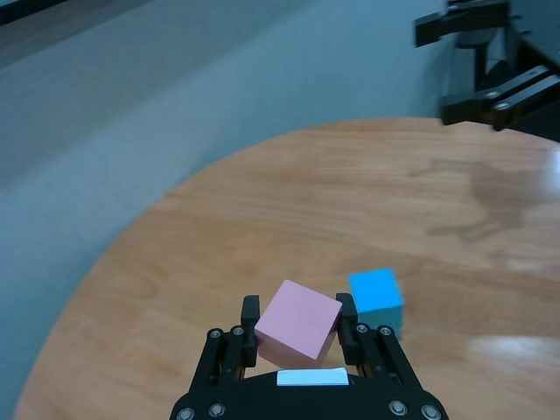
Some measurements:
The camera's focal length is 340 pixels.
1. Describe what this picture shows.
A black gripper holds a block above a round-edged table, with another block resting nearby and part of a second black device at the upper right.
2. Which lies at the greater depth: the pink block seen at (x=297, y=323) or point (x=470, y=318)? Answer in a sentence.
Point (x=470, y=318) is farther.
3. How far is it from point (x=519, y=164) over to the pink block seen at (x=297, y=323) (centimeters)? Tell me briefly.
Around 33.7 cm.
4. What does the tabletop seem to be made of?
Wood or a wood-look laminate
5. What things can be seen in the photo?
A pink block, a blue block, a wooden table, a black gripper, and part of another black robotic device are in view.
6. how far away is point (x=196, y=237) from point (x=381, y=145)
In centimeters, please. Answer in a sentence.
That's roughly 25.7 cm.
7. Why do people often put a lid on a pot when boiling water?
A lid traps heat so the water boils faster.
